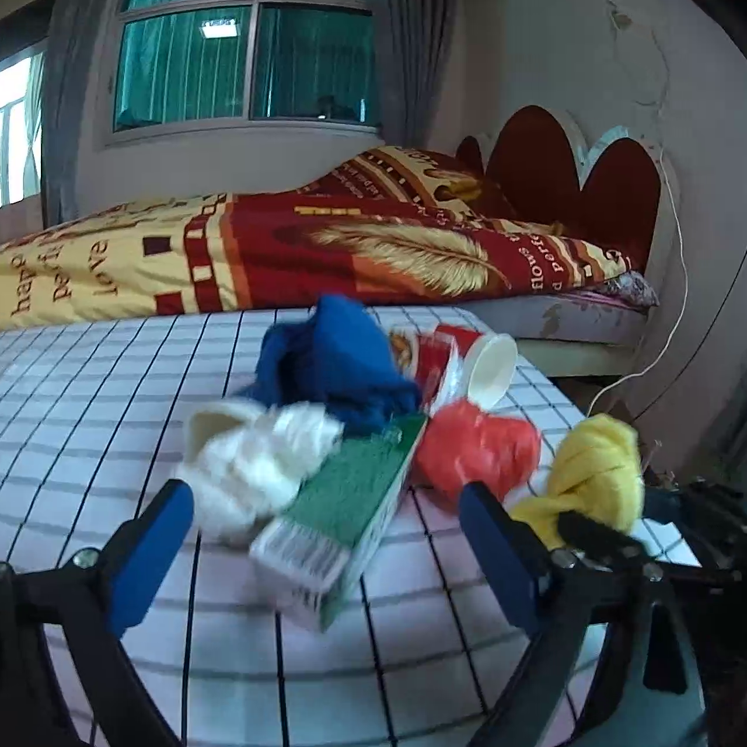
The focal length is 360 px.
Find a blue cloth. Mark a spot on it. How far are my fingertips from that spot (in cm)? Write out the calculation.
Where the fingertips would meet: pixel (321, 479), depth ≈ 13.1 cm
Blue cloth: pixel (333, 362), depth ≈ 16.5 cm
Forward = object depth - fingertip depth = 16.5 - 13.1 = 3.4 cm
Right of the fingertips ≈ 0.6 cm
Down from the fingertips ≈ -4.6 cm
Total distance = √(forward² + right² + down²) = √(3.4² + 0.6² + (-4.6)²) = 5.8 cm
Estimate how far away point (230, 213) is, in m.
0.70
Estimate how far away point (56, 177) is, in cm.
126.9
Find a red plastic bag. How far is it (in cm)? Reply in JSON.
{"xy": [479, 450], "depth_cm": 19.1}
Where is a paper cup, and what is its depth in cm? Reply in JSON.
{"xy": [494, 362], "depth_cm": 28.9}
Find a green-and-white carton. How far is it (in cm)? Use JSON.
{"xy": [351, 514], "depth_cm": 14.9}
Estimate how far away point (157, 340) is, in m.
0.40
